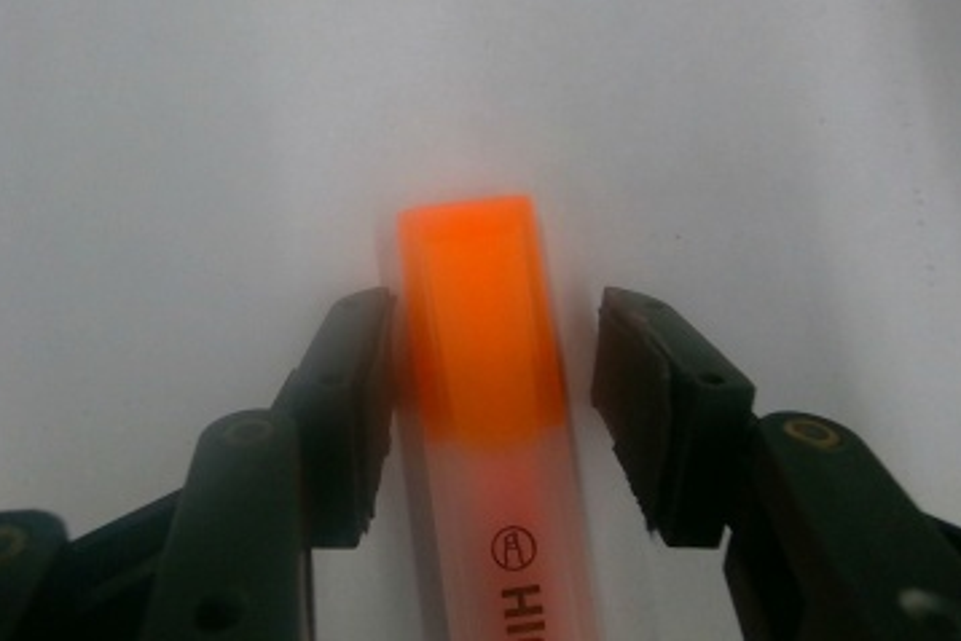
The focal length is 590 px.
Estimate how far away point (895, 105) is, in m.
0.113
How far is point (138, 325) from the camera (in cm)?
10.8
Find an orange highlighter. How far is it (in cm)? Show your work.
Position in the image: (487, 387)
Edge pixels: (425, 436), (566, 415)
Span in the image = √((566 - 425)² + (436 - 415)²) = 143 px
True span ≈ 2.4 cm
Depth = focal length × true span / span in the image = 590 × 2.4 / 143 = 9.9 cm
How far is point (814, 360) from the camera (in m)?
0.111
